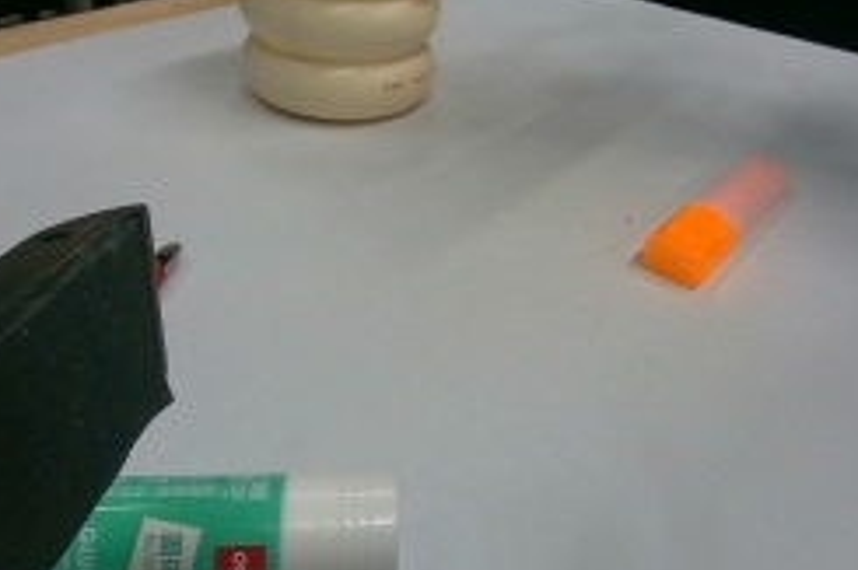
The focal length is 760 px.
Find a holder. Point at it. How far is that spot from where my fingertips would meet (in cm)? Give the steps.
Where the fingertips would meet: pixel (526, 257), depth ≈ 11.4 cm
Holder: pixel (341, 5), depth ≈ 35.8 cm
Forward = object depth − fingertip depth = 35.8 − 11.4 = 24.4 cm
Right of the fingertips ≈ -6.6 cm
Down from the fingertips ≈ -10.3 cm
Straight-line distance = √(forward² + right² + down²) = √(24.4² + (-6.6)² + (-10.3)²) = 27.3 cm
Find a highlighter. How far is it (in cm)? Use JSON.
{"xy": [716, 222], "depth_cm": 30.9}
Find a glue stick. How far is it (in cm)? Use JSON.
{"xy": [229, 533], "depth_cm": 16.0}
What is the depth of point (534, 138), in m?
0.400
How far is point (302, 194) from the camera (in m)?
0.328
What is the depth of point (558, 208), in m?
0.338
